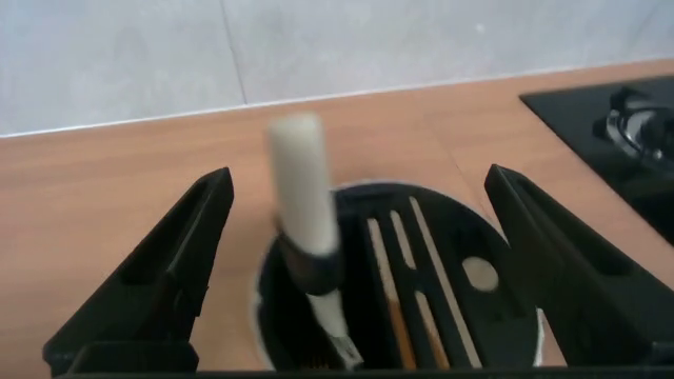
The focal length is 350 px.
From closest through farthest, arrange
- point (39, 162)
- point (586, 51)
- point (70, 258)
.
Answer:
point (70, 258) < point (39, 162) < point (586, 51)

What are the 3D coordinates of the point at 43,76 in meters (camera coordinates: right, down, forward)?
(-0.468, -0.188, 0.545)

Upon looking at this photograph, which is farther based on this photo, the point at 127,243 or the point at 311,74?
the point at 311,74

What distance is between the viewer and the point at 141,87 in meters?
0.588

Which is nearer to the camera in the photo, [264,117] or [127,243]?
[127,243]

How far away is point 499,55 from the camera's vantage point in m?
0.670

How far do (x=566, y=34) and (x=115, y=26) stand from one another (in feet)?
2.645

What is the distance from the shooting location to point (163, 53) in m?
0.553

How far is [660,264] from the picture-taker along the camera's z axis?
1.318ft

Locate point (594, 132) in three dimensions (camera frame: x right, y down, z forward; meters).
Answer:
(0.438, -0.102, 0.566)

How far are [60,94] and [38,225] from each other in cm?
26.2

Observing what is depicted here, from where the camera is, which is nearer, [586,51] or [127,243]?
[127,243]

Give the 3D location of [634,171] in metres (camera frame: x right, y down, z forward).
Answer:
(0.454, -0.033, 0.507)

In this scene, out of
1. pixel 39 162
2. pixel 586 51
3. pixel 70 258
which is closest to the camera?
pixel 70 258

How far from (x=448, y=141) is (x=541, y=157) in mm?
145

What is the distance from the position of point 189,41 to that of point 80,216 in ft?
1.016

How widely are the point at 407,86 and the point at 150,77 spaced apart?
46.9cm

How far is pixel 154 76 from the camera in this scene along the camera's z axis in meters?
0.578

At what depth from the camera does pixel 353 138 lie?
1.831ft

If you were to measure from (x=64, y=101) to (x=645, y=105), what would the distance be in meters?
1.023

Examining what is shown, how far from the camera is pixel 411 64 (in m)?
0.649

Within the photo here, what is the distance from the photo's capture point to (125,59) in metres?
0.550

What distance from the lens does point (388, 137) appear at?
0.561 meters
